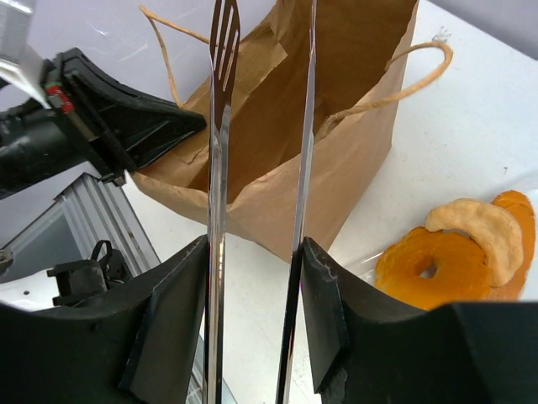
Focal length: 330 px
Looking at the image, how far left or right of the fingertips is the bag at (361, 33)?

Right by 10.4 cm.

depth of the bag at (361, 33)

About 35.0 cm.

